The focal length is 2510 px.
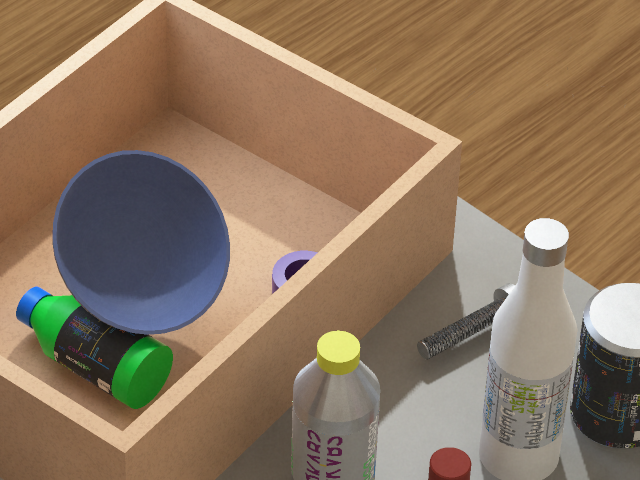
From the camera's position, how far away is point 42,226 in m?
2.020

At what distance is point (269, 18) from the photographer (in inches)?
134.35

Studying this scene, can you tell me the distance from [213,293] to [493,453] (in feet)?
0.799

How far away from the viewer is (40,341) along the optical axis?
1.893 metres

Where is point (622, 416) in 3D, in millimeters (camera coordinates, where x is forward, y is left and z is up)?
(1843, -223, -130)

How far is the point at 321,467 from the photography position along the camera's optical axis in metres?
1.788

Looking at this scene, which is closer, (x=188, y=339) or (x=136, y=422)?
(x=136, y=422)

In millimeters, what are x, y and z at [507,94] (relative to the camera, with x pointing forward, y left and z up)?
(3315, -248, 193)

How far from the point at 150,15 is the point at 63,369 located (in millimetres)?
312

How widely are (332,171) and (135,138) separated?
17.9cm

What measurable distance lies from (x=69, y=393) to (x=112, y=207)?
0.478 feet

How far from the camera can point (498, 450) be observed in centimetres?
183.1

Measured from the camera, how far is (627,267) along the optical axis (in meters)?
3.094

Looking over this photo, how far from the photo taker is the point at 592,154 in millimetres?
3237

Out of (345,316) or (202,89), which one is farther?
(202,89)

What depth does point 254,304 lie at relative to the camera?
1965 millimetres

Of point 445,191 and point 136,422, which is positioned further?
point 445,191
